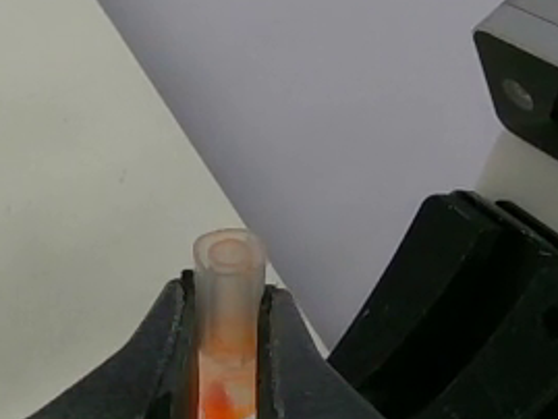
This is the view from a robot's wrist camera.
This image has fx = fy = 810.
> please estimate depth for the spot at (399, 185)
76.0 cm
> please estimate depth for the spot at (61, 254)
57.4 cm
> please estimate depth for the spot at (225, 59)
79.2 cm
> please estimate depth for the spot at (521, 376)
18.5 cm
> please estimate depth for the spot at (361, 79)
74.6 cm
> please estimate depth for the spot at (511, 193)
22.3 cm
